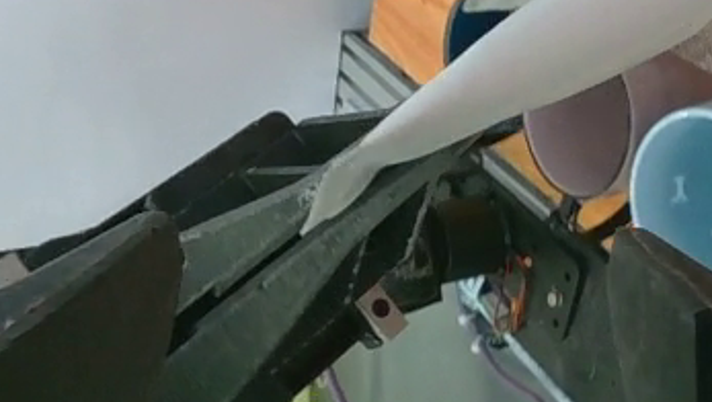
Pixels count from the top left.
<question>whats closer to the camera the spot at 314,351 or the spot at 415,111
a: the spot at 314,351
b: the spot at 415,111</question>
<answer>b</answer>
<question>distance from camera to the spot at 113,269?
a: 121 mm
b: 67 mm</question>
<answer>a</answer>
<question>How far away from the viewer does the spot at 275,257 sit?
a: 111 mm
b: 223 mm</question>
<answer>b</answer>
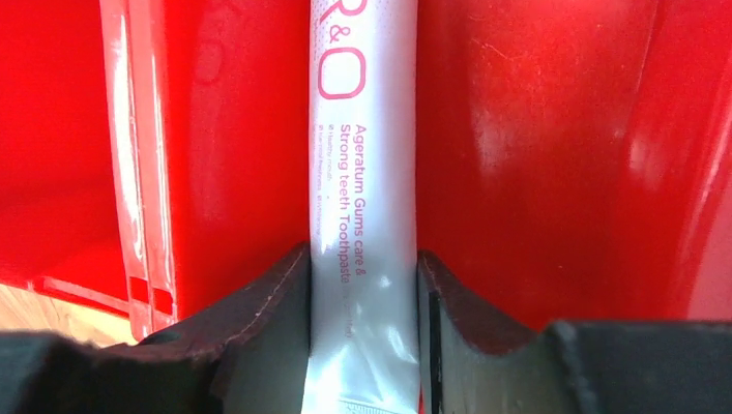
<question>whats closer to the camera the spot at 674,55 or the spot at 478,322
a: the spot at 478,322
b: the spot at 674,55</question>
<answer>a</answer>
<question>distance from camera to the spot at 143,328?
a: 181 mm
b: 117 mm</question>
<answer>b</answer>
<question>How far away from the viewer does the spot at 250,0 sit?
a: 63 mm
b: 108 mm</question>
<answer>b</answer>
